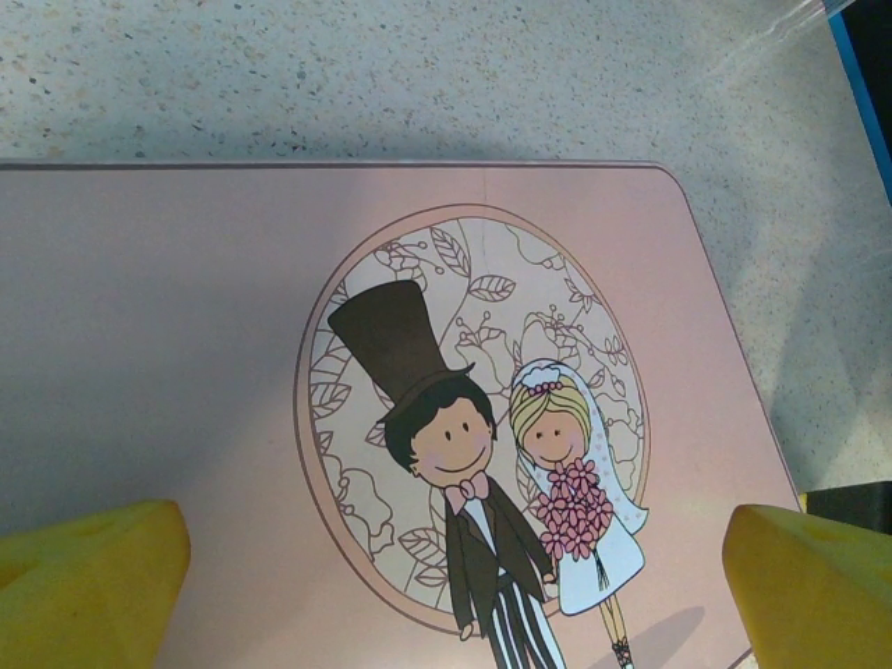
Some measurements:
fingertip-to-pink tin at (169, 350) distance (inches) = 2.7
